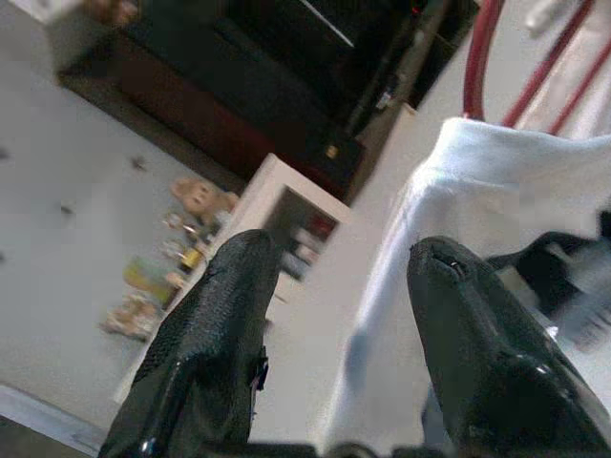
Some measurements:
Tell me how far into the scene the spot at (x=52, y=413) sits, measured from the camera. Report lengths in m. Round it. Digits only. 1.04
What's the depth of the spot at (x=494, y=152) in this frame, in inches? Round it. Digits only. 5
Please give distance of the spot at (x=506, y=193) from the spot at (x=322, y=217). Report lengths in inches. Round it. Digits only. 39
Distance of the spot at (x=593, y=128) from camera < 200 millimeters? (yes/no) No.
